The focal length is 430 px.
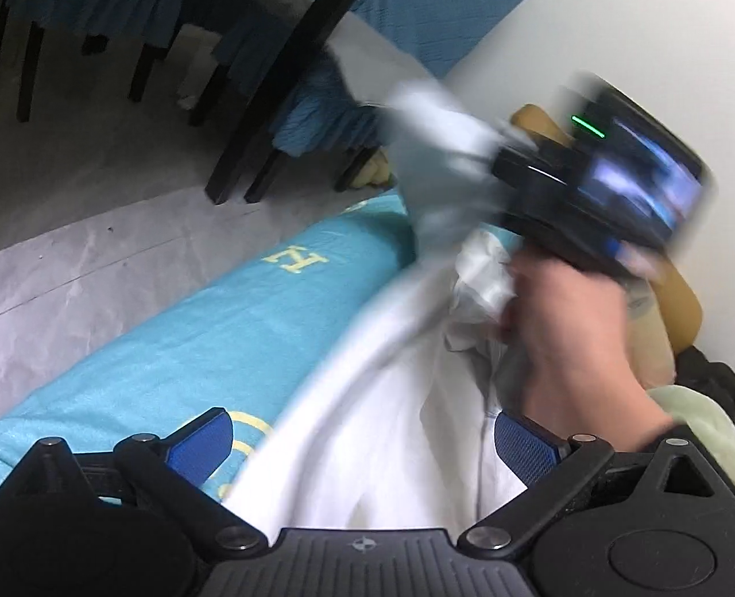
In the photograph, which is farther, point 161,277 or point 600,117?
point 161,277

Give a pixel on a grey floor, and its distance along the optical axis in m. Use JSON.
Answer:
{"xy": [45, 186], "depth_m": 0.679}

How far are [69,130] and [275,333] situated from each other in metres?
0.882

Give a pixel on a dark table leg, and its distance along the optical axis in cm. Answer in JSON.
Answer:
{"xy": [278, 77], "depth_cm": 74.6}

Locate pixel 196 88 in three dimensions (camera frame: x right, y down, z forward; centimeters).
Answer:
(-50.9, -63.2, 111.0)

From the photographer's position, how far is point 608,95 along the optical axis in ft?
0.546

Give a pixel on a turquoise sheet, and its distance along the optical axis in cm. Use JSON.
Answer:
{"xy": [177, 359], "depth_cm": 25.5}

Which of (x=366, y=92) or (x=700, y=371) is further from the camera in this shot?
(x=700, y=371)

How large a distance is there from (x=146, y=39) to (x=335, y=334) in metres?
0.893

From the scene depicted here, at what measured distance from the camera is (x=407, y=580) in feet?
0.166

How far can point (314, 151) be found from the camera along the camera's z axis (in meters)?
1.321

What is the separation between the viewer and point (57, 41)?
33.24 inches

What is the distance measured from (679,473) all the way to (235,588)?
9.5 centimetres

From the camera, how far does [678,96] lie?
893mm

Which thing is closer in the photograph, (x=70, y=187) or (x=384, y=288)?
(x=384, y=288)

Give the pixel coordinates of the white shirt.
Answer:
(390, 427)

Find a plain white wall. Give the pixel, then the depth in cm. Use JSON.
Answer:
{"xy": [676, 26], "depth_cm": 80.6}

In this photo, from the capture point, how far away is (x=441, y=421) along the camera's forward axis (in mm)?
341

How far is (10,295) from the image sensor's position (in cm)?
54.6

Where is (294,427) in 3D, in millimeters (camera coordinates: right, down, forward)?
(-47, 82, 264)

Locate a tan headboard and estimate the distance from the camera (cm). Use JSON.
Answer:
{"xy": [682, 301], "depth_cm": 104.3}

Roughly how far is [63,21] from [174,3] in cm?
27.1

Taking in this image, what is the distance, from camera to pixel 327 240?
44.7 centimetres
